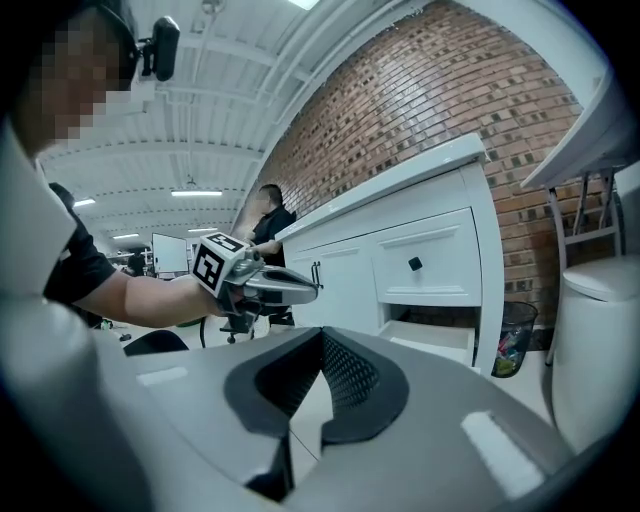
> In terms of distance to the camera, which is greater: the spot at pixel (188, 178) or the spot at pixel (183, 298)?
the spot at pixel (188, 178)
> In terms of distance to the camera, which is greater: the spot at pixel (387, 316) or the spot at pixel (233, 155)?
the spot at pixel (233, 155)
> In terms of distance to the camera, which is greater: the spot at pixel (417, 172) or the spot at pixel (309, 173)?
the spot at pixel (309, 173)
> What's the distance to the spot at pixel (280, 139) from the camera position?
1.90 m
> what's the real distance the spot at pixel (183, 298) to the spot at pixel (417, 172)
0.52 m
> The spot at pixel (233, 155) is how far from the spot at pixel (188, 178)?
1.49 m
